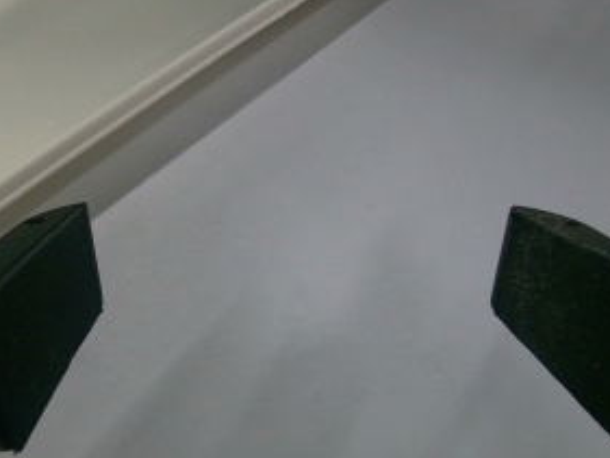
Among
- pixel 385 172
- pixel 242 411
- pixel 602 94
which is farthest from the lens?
pixel 602 94

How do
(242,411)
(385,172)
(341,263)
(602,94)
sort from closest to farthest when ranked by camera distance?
(242,411) → (341,263) → (385,172) → (602,94)

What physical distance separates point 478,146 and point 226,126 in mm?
93

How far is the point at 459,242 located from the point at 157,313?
9.6cm

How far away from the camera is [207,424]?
0.390 feet

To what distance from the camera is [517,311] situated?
3.73 inches

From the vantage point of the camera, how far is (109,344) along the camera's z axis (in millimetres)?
129

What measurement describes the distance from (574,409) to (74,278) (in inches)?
4.97

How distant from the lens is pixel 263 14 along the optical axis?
0.576 ft

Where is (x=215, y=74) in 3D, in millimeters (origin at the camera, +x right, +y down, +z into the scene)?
(-37, -63, 193)

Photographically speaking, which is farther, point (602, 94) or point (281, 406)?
point (602, 94)

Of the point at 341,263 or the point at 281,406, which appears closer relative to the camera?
the point at 281,406

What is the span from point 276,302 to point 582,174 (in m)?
0.117

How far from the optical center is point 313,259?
0.148 metres

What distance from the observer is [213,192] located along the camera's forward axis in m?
0.160

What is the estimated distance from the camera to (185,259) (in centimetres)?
14.5

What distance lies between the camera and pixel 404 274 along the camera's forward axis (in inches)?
5.77

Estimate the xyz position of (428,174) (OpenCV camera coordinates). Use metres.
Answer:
(0.043, -0.019, 0.169)

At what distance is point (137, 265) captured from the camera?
14.3cm

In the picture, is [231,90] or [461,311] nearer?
[461,311]

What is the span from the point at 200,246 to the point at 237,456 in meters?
0.063

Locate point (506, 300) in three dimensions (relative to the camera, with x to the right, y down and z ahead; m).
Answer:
(0.040, 0.014, 0.098)

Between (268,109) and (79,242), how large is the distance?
11.1cm
